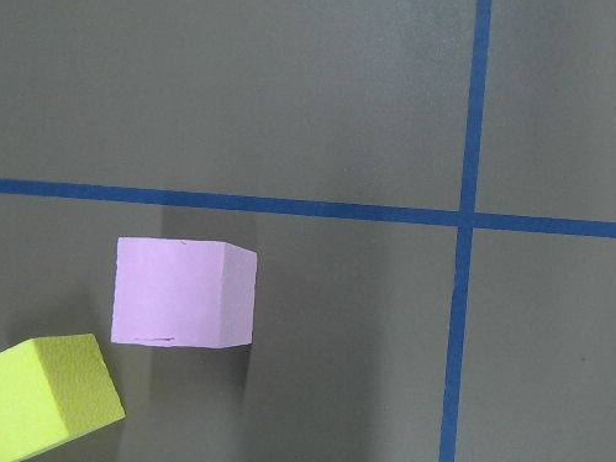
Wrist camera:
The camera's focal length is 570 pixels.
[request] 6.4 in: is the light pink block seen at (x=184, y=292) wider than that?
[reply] no
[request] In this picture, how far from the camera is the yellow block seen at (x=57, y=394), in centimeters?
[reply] 33 cm
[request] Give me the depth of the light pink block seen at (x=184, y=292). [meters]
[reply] 0.32 m
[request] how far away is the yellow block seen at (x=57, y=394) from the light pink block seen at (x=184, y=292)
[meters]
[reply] 0.10 m
